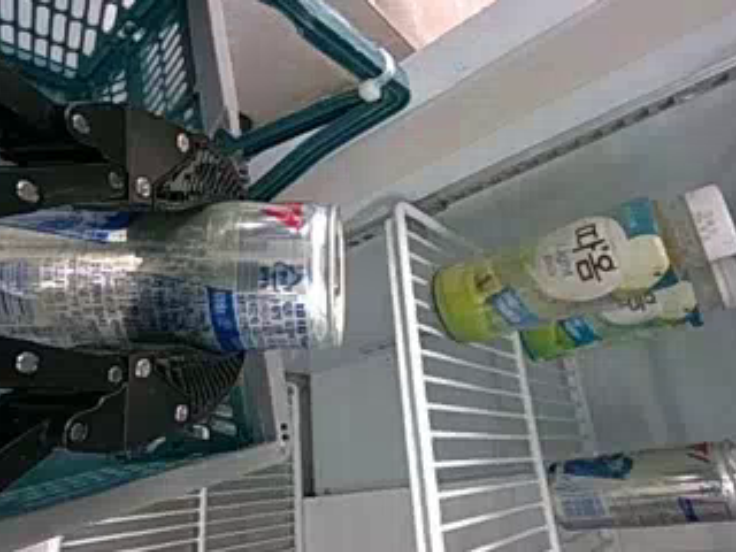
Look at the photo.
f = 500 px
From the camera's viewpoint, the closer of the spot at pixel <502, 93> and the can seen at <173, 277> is the can seen at <173, 277>.
